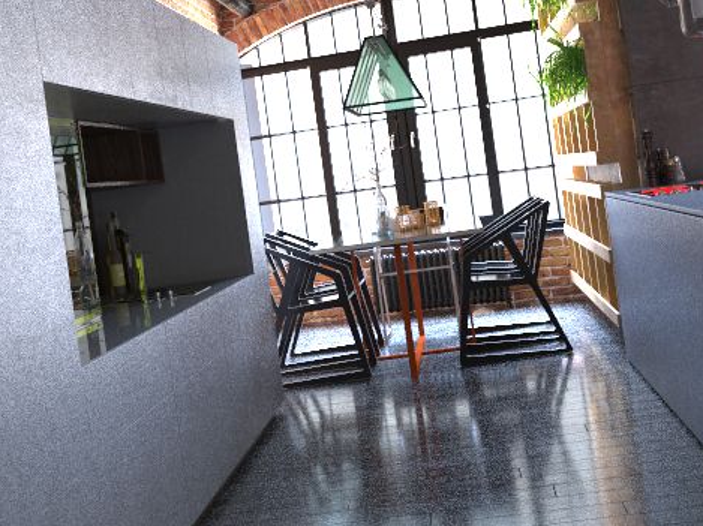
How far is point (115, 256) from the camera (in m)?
5.849
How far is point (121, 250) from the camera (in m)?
5.962
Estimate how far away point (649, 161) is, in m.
6.381
